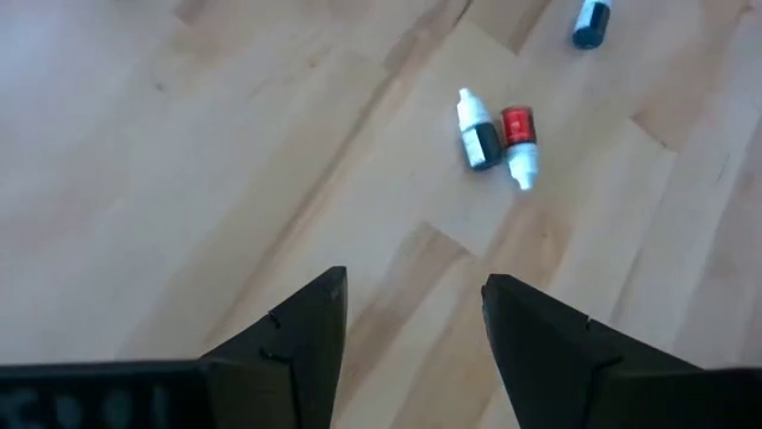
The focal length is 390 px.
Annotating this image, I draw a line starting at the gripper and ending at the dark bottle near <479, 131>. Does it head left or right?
right
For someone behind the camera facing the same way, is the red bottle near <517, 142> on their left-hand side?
no
